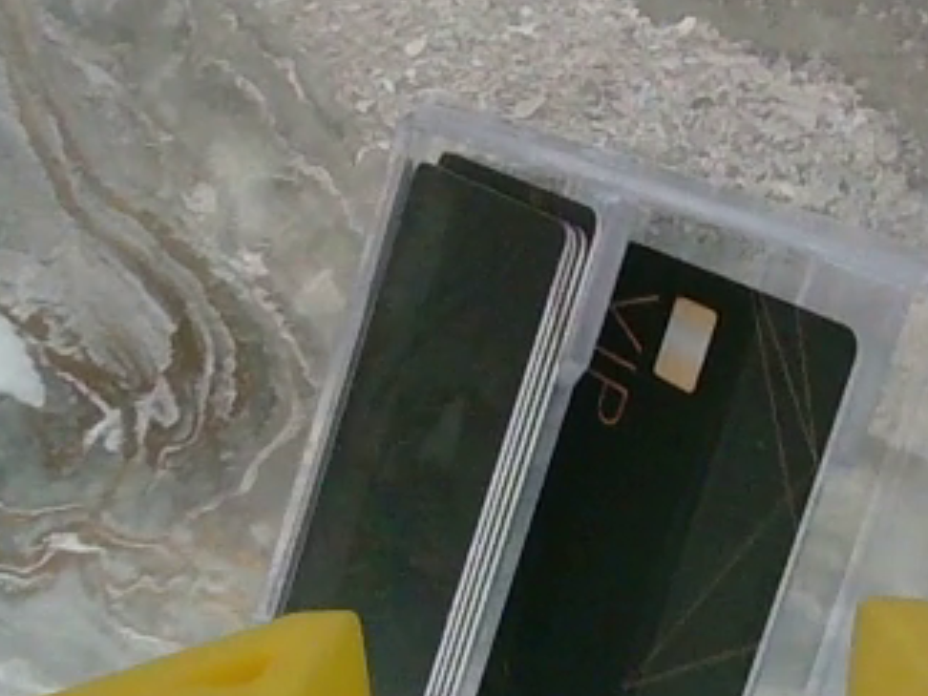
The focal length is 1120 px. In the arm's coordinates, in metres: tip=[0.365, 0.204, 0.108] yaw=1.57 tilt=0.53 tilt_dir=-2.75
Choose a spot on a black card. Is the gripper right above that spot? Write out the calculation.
Black card: pixel (703, 408)
Going straight down, the gripper lands at: (684, 545)
Offset right in the image ~ 0.002 m
Offset up in the image ~ 0.017 m
Image right, in the arm's axes = (cos(yaw), sin(yaw)) = (cos(1.57), sin(1.57)) = (0.001, 1.000)
Image up, in the arm's axes = (-sin(yaw), cos(yaw)) = (-1.000, 0.001)
Move = offset right * image right + offset up * image up = 0.002 * (0.001, 1.000) + 0.017 * (-1.000, 0.001) = (-0.017, 0.002) m
Target = tip + move = (0.365, 0.204) + (-0.017, 0.002) = (0.348, 0.206) m
Length of the move = sqrt((-0.017)**2 + 0.002**2) = 0.017 m
Lined up (within 0.02 m)? 0.017 < 0.02, so yes
